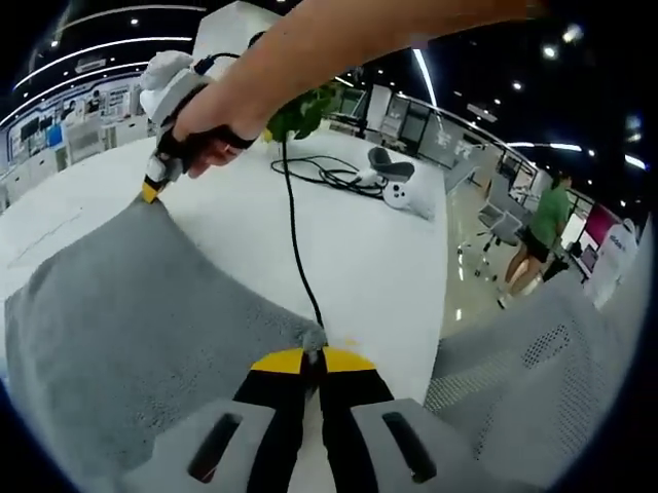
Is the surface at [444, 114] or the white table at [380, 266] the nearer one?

I'd say the white table at [380, 266].

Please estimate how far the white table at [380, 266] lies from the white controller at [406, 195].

roughly 24.9 cm

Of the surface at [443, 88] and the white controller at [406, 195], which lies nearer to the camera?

The white controller at [406, 195] is in front.

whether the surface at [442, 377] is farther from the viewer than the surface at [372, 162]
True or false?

false

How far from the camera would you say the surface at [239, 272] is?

Close to 22.5 cm.

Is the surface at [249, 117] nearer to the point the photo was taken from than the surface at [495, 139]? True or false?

true

